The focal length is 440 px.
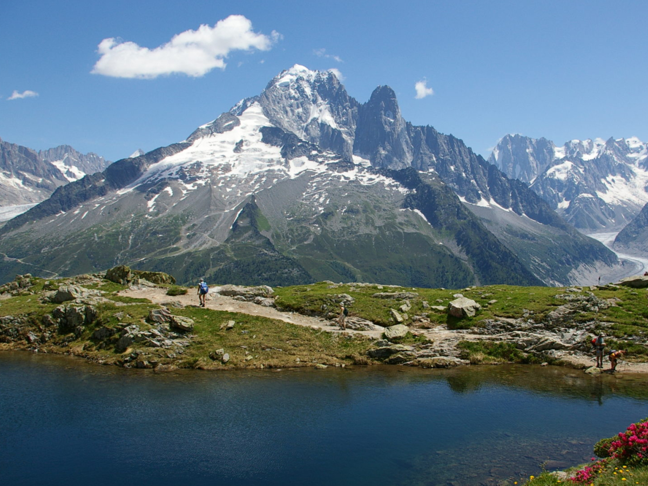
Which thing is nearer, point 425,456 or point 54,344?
point 425,456

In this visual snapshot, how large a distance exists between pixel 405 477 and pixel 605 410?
18.2 metres

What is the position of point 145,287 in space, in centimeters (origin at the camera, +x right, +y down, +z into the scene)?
(-2692, 679, 6972)

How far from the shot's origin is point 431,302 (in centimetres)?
5863

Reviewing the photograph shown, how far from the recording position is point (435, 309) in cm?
5622

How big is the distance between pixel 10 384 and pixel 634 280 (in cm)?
7170

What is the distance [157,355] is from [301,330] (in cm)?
1532

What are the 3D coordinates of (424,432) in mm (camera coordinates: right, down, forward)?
(6896, 13010, 29606)

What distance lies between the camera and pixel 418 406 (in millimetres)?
34055

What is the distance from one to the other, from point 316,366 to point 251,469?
1958 centimetres

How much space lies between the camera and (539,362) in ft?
145

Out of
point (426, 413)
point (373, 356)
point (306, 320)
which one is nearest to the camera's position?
point (426, 413)

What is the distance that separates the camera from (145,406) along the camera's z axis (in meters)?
35.9

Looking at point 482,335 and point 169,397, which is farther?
point 482,335

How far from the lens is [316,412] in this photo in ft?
111

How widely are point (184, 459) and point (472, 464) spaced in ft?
56.7

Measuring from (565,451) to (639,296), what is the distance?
35546 mm

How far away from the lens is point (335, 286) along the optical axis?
70026 millimetres

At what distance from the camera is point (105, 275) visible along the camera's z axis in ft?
247

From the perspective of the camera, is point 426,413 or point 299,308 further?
point 299,308

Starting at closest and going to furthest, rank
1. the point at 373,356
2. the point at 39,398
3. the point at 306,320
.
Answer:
the point at 39,398, the point at 373,356, the point at 306,320

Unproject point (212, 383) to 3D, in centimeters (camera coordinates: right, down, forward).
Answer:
(-998, 1281, 4097)

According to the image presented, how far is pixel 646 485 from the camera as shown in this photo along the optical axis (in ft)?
52.8
